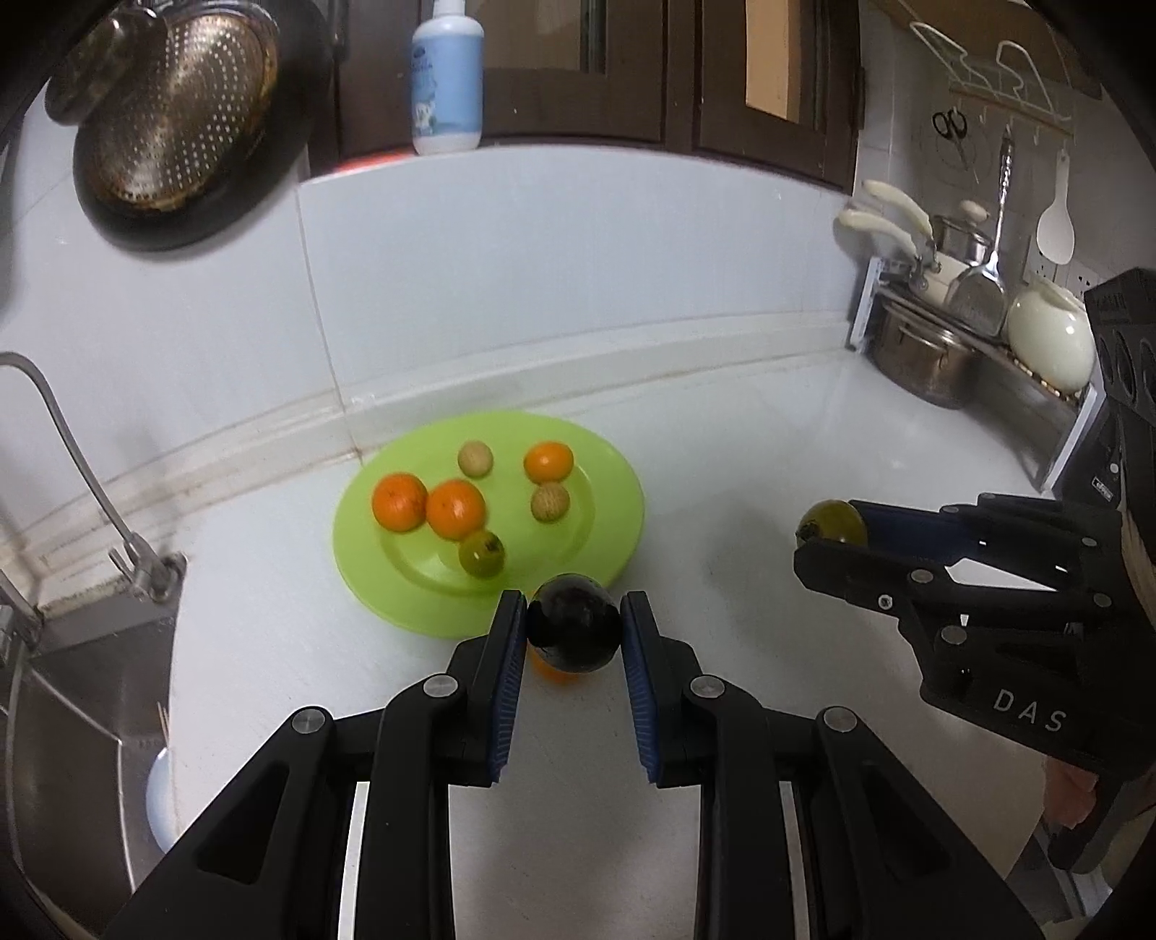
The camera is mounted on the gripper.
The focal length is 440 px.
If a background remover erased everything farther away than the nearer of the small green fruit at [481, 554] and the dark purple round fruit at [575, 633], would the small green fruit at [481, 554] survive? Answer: No
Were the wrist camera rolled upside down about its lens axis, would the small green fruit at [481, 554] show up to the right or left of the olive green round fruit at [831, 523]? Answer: Right
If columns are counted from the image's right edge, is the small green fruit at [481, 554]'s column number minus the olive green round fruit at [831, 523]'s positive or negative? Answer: Positive
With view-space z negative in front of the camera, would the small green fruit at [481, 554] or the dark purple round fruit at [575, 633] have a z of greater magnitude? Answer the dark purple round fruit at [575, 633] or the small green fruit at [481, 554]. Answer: The small green fruit
